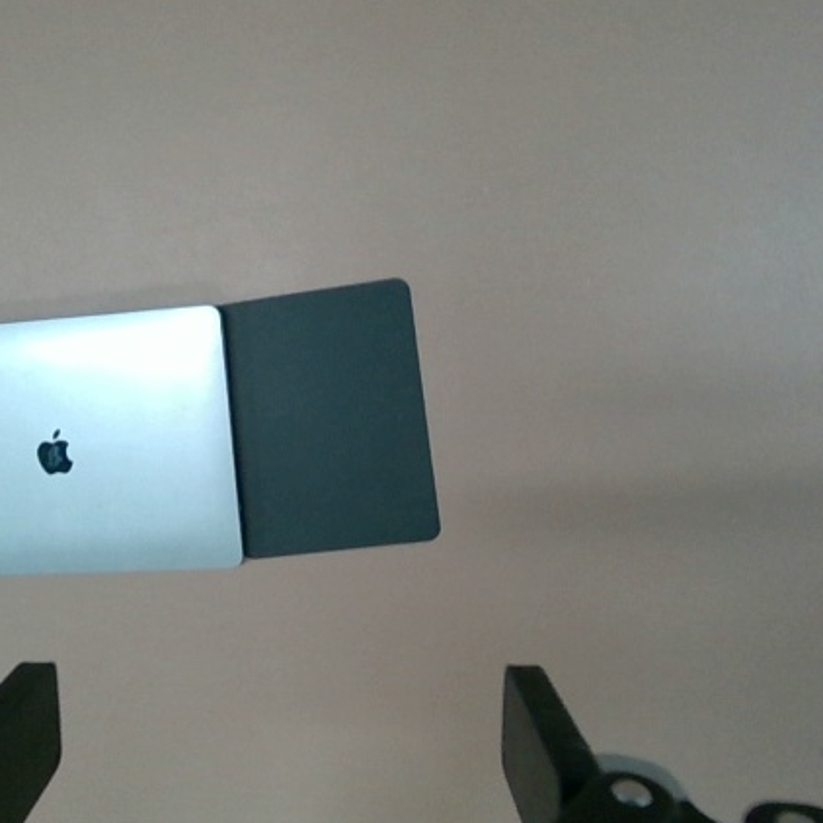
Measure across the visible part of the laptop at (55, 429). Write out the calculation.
Physical span ≈ 20.9 cm
Edge pixels: (46, 321), (69, 572)
Apparent span = √((69 - 46)² + (572 - 321)²) = 252 px
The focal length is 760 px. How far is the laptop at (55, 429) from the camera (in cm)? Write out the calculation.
Distance = focal length × physical span / apparent span = 760 × 20.9 / 252 = 63.0 cm
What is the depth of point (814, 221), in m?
0.545
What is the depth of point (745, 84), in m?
0.540
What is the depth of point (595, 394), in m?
0.576
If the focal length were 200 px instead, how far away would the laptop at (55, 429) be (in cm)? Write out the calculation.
Distance = focal length × physical span / apparent span = 200 × 20.9 / 252 = 16.6 cm
